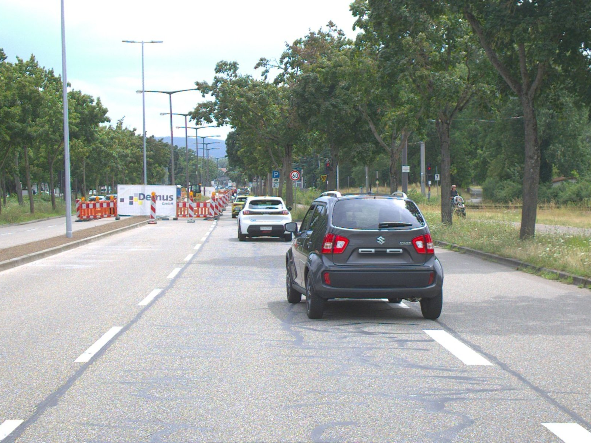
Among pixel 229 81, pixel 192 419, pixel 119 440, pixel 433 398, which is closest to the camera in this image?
pixel 119 440

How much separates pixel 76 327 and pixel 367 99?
141 ft

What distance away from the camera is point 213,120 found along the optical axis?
79597mm

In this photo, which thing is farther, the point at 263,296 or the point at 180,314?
the point at 263,296

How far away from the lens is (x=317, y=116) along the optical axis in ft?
217

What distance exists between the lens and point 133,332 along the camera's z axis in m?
14.0

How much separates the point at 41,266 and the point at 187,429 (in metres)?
18.6

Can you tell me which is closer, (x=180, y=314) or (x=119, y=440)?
(x=119, y=440)

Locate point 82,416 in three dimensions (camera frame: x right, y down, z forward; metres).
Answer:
(-1.46, 1.33, 8.64)

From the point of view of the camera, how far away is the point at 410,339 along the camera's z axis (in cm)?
1353

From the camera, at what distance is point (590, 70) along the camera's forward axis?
108ft

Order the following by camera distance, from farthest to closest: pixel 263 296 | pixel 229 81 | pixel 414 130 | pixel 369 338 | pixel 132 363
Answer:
pixel 229 81
pixel 414 130
pixel 263 296
pixel 369 338
pixel 132 363

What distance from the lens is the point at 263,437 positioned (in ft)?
26.1

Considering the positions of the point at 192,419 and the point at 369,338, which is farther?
the point at 369,338

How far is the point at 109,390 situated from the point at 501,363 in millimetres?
3835

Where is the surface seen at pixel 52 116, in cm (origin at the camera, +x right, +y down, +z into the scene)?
(-1491, -641, 7736)

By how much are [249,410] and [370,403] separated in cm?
96

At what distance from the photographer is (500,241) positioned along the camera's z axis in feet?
115

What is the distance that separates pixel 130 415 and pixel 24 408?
2.74 feet

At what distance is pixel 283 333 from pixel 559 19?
56.9ft

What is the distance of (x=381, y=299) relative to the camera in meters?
14.6

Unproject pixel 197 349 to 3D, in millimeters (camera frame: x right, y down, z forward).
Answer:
(-960, 1248, 12404)

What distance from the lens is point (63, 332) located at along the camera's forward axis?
1397cm
